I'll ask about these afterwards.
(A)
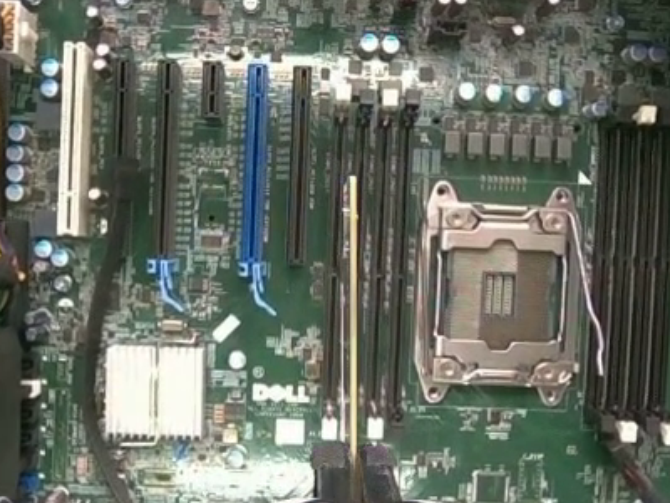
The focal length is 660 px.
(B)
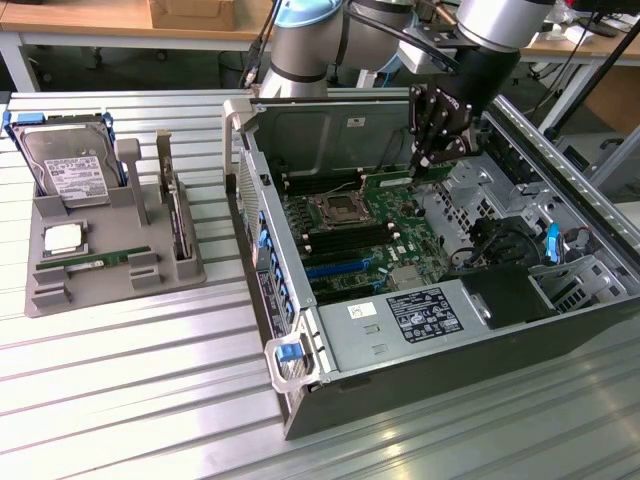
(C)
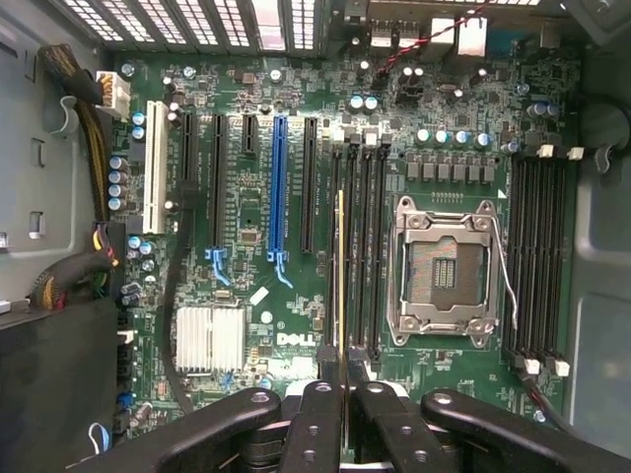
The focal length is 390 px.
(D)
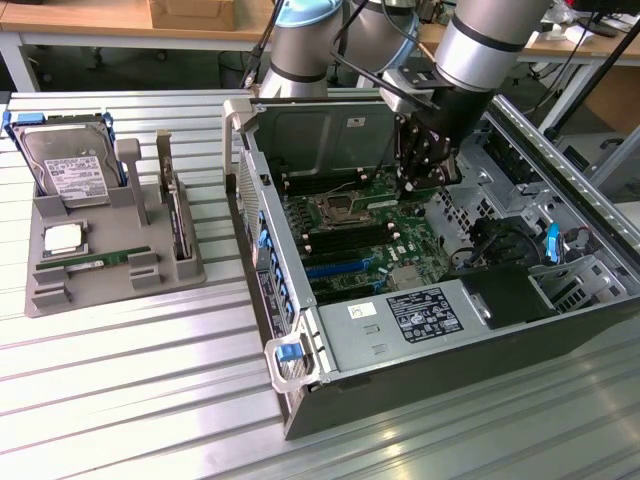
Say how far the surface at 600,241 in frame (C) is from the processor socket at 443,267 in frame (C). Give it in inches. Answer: About 4.0 inches.
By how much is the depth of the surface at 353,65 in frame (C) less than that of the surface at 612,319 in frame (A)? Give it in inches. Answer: 1.9 inches.
